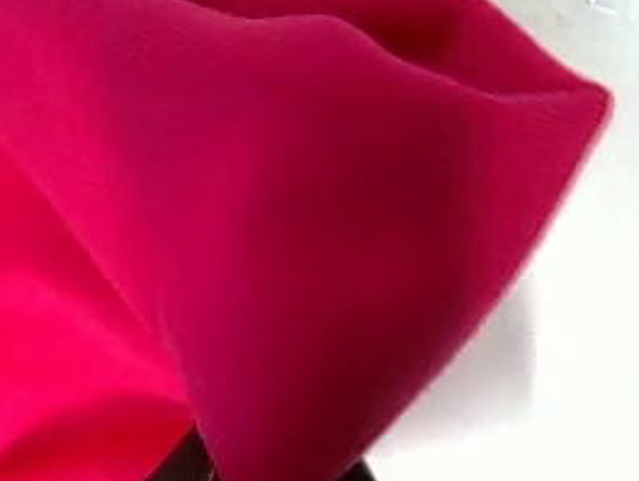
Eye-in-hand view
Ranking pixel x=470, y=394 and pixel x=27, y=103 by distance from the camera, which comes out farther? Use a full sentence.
Of the two, pixel x=470, y=394 and pixel x=27, y=103, the farther is pixel x=470, y=394.
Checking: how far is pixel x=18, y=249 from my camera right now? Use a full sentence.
In this image, the depth of pixel x=18, y=249 is roughly 190 mm.
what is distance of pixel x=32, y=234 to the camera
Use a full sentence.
The distance between the lens and pixel x=32, y=234 is 188 mm.
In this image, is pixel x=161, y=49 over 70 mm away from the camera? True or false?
true
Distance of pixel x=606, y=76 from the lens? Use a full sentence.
Measured from the camera, pixel x=606, y=76 is 187 mm away.
